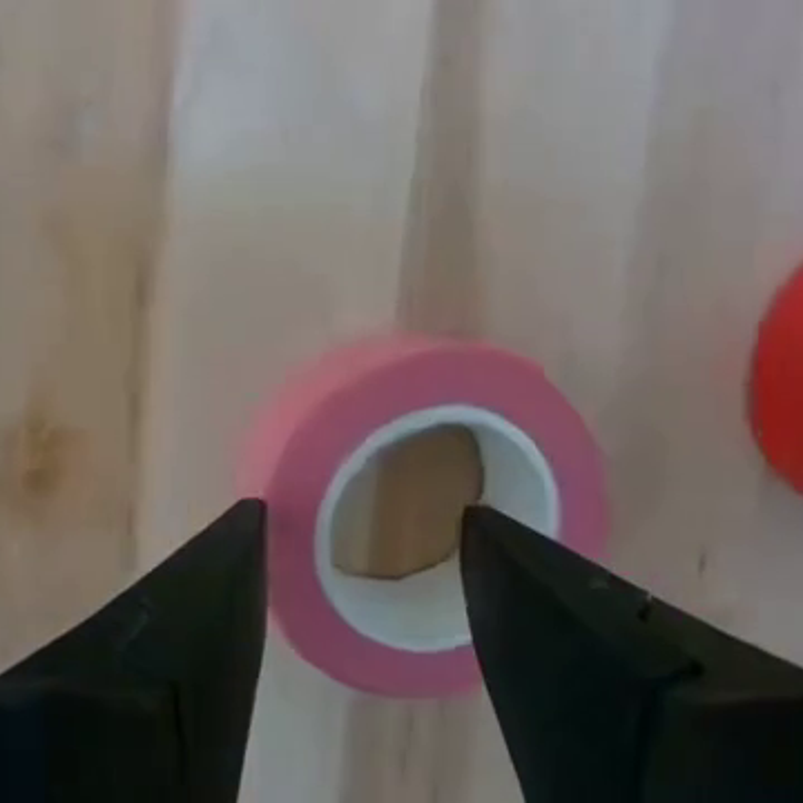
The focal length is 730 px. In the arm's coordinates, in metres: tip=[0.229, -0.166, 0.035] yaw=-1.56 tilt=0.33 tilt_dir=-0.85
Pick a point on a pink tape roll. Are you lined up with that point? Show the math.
Pink tape roll: at (431, 518)
Where the gripper would land: (339, 509)
Gap right in the image: about 0.027 m
Gap up in the image: about -0.009 m
Image right, in the arm's axes = (cos(yaw), sin(yaw)) = (cos(-1.56), sin(-1.56)) = (0.011, -1.000)
Image up, in the arm's axes = (-sin(yaw), cos(yaw)) = (1.000, 0.011)
Move = gap right * image right + gap up * image up = 0.027 * (0.011, -1.000) + (-0.009) * (1.000, 0.011) = (-0.009, -0.027) m
New position = tip + move = (0.229, -0.166) + (-0.009, -0.027) = (0.220, -0.193) m
Length of the move = sqrt((-0.009)^2 + (-0.027)^2) = 0.028 m
Lined up (within 0.02 m)? 0.028 >= 0.02, so no
